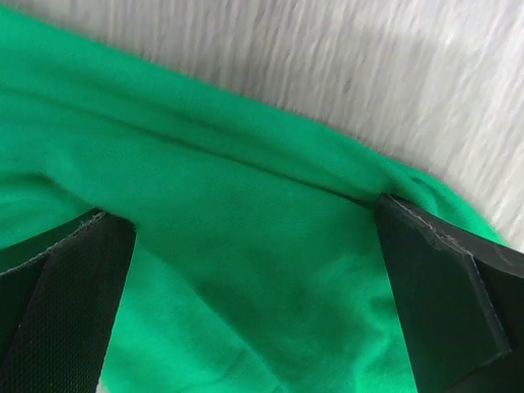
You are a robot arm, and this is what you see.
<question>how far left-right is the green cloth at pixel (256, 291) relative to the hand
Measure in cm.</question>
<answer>0.2 cm left</answer>
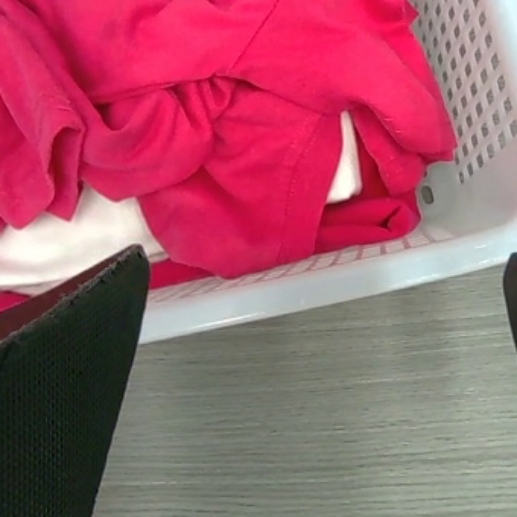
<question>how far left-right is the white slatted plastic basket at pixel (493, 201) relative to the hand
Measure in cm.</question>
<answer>7.0 cm right</answer>
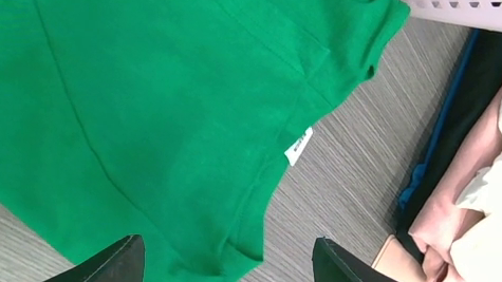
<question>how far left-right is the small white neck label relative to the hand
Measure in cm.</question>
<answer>4.5 cm right</answer>
